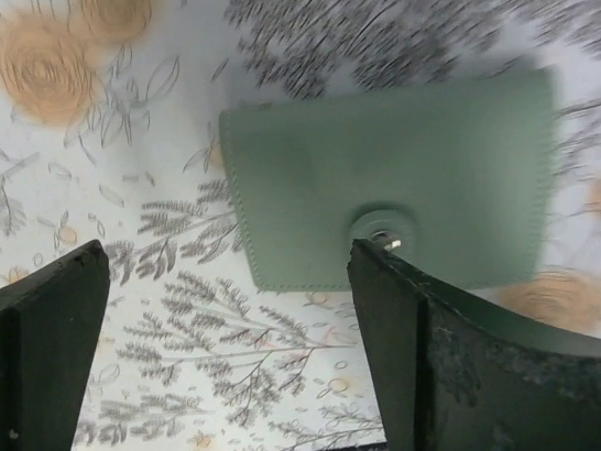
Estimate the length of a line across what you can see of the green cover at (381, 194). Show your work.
Real span ≈ 10.2 cm
Opposite edges: (237, 213), (550, 173)
Span in the image = √((550 − 237)² + (213 − 173)²) = 316 px
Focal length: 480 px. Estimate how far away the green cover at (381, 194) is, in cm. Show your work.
Depth = focal length × real span ÷ span in the image = 480 × 10.2 ÷ 316 = 15.5 cm
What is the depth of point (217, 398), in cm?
25.3
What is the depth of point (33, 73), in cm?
18.6
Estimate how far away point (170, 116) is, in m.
0.18
